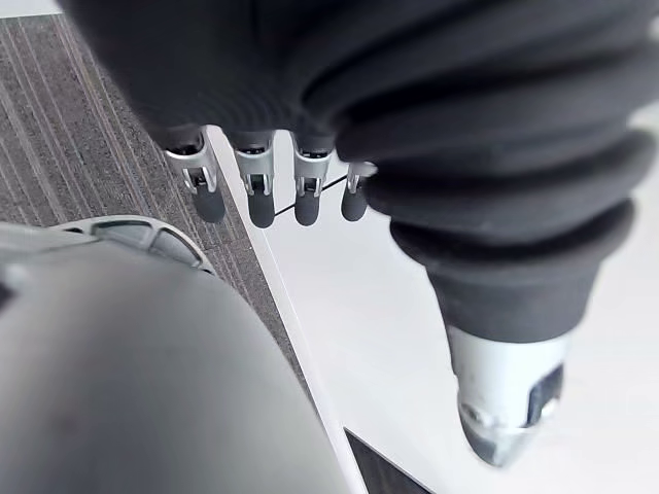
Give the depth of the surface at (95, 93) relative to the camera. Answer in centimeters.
About 51.3 cm

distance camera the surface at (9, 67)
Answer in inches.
About 18.1 in

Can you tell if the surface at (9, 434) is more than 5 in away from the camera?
No

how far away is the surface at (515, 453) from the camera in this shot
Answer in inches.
About 3.4 in

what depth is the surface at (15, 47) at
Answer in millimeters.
About 465 mm

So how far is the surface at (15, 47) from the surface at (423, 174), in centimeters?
About 72.3 cm

